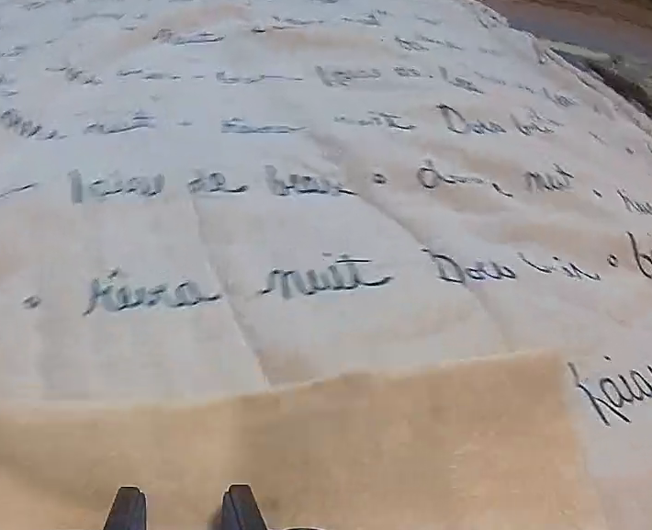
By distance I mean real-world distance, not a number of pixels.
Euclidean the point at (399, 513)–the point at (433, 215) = 13.0 centimetres
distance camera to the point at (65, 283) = 18.1 centimetres
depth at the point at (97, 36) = 36.7 centimetres
